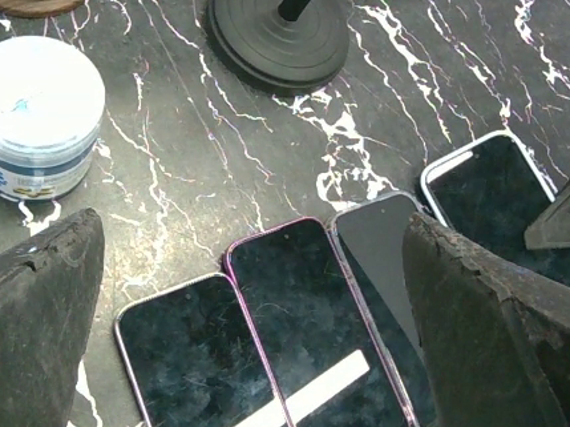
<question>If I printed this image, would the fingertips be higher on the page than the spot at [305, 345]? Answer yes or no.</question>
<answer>yes</answer>
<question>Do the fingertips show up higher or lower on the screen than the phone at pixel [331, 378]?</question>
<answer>higher</answer>
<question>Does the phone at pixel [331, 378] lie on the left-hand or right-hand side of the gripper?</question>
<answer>right</answer>
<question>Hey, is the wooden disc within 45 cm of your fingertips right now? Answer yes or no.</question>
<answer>yes</answer>
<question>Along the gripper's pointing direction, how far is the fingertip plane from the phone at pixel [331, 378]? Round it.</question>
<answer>3 cm</answer>
